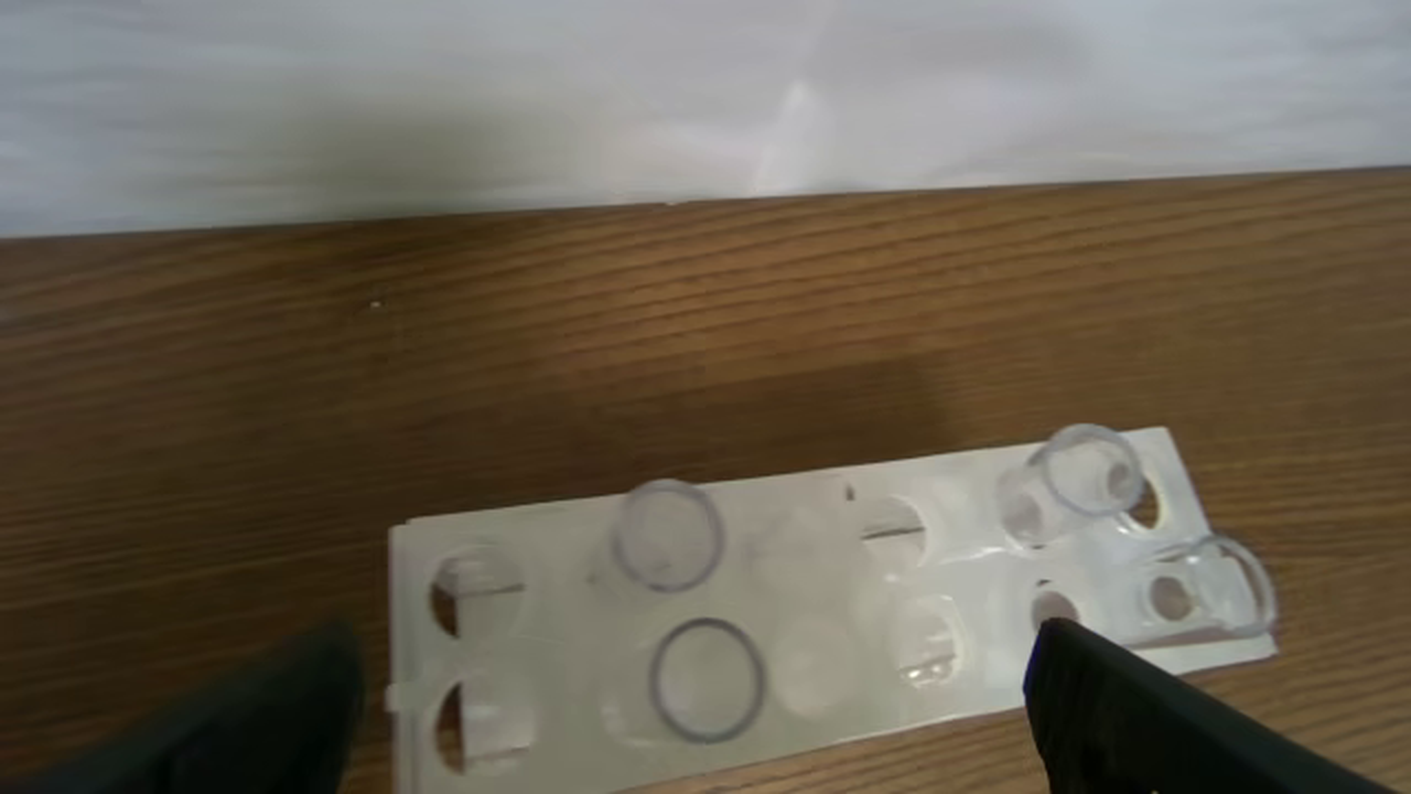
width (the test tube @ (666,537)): 22 millimeters
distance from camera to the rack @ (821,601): 146 millimeters
